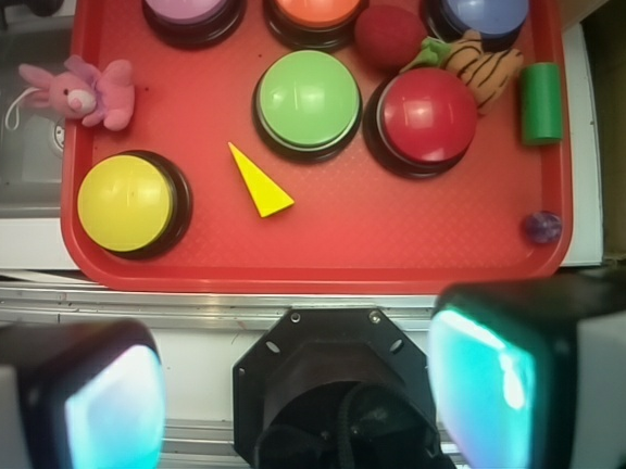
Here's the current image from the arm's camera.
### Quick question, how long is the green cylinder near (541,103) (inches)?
2.6 in

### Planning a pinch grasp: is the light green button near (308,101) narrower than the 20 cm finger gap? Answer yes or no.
Yes

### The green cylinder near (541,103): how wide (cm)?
3.0 cm

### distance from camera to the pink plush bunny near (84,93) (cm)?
24.9 cm

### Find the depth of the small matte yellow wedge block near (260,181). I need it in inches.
10.3 in

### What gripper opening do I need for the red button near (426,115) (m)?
0.075 m

